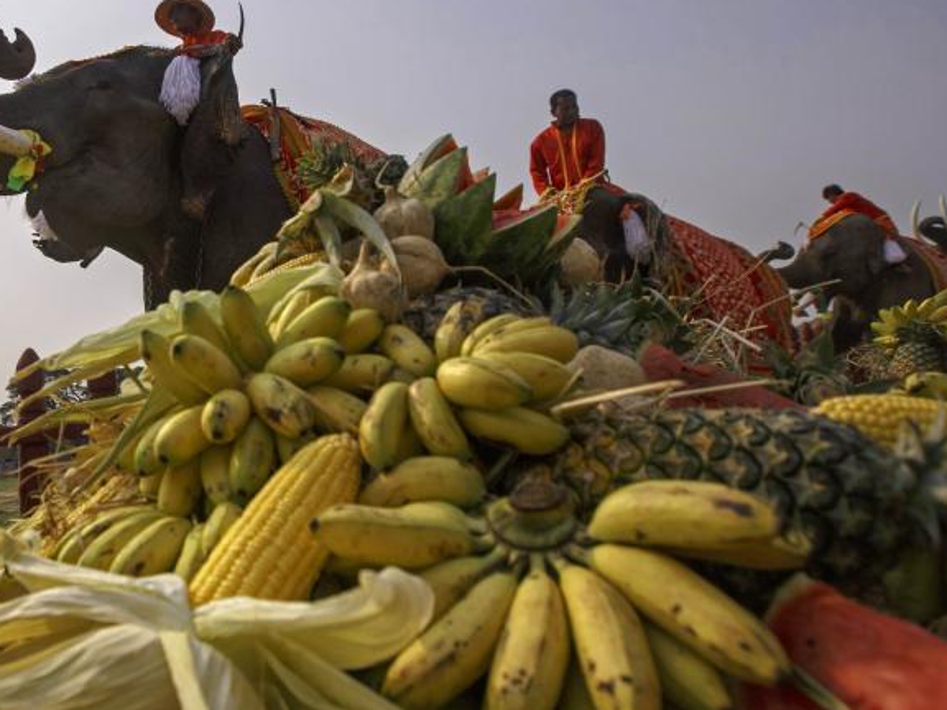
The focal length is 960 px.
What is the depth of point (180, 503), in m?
0.67
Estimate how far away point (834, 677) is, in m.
0.47
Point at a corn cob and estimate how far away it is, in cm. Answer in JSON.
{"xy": [281, 528], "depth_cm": 57.5}
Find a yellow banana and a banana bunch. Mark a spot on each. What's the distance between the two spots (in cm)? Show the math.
Yellow banana: pixel (699, 523), depth ≈ 49.5 cm
Banana bunch: pixel (595, 613), depth ≈ 49.4 cm
Difference across the image ≈ 7.1 cm
Depth difference = 49.5 - 49.4 = 0.1 cm
Straight-line distance = sqrt(difference across the image^2 + depth difference^2) = sqrt(7.1^2 + 0.1^2) = 7.1 cm
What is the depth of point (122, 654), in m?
0.49
